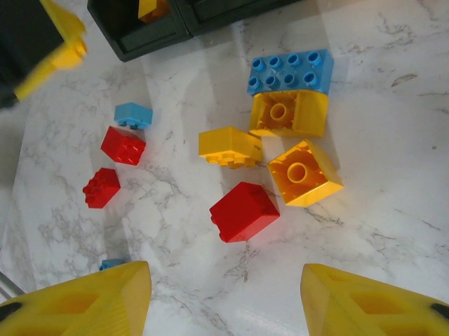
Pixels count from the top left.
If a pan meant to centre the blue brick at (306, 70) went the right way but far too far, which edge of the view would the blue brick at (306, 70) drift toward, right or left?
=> left
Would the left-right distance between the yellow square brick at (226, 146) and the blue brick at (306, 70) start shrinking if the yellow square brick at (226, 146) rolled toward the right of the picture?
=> yes
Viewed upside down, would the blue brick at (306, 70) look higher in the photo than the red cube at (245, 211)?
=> no
